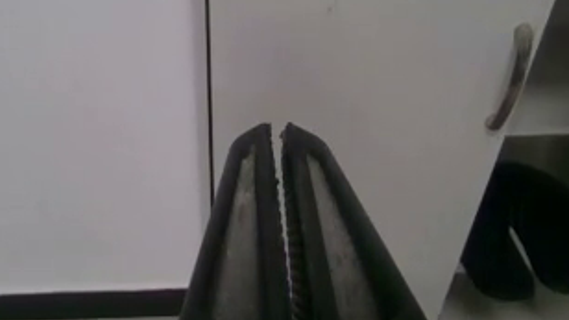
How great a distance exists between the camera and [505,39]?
42.0cm

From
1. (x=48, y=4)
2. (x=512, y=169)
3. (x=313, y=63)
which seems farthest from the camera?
(x=512, y=169)

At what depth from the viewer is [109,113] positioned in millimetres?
720

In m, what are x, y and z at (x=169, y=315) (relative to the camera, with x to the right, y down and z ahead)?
(-0.190, 0.251, 0.963)

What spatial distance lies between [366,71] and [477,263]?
353mm

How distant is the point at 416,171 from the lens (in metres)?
0.488

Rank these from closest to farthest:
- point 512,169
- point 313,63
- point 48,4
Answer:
1. point 313,63
2. point 48,4
3. point 512,169

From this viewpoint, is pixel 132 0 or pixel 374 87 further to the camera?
pixel 132 0

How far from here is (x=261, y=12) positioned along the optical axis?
1.230 feet

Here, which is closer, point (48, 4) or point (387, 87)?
point (387, 87)

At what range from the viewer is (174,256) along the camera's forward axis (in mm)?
894

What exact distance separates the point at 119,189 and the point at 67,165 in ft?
0.249

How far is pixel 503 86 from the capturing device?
44.6 centimetres

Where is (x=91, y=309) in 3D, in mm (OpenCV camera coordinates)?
(-311, 239, 939)

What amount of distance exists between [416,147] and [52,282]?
0.656 m

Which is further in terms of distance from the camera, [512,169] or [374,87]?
[512,169]

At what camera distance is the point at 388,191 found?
49.8 cm

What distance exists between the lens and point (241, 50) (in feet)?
1.279

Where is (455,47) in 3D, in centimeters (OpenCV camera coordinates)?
(11.2, -7.5, 41.8)

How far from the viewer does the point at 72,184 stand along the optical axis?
784 millimetres

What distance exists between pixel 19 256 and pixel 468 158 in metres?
0.663

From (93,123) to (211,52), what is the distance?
38.8cm
